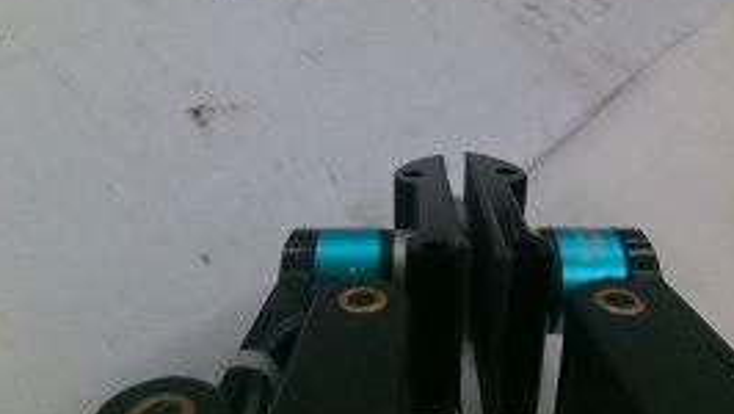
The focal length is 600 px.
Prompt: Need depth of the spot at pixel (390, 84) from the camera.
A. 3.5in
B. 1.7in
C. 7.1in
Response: C. 7.1in

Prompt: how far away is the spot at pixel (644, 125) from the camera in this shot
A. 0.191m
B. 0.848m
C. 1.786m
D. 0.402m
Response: A. 0.191m

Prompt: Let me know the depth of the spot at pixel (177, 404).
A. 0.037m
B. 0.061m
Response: B. 0.061m

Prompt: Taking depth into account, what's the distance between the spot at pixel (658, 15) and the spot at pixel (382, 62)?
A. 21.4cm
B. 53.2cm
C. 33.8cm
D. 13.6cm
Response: D. 13.6cm

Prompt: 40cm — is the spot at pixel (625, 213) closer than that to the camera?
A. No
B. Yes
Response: B. Yes

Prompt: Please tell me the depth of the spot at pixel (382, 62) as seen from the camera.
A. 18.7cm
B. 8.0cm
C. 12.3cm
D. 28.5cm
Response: A. 18.7cm

